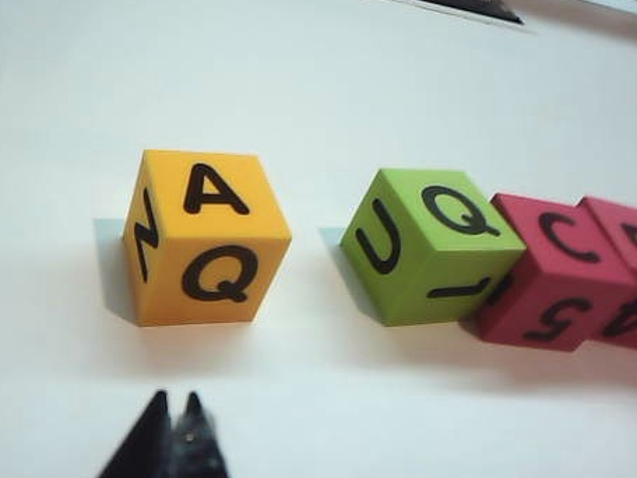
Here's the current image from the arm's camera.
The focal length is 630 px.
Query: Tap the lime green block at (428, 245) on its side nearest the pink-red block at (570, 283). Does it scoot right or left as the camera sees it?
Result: left
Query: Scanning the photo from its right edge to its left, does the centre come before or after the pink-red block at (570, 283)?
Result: after
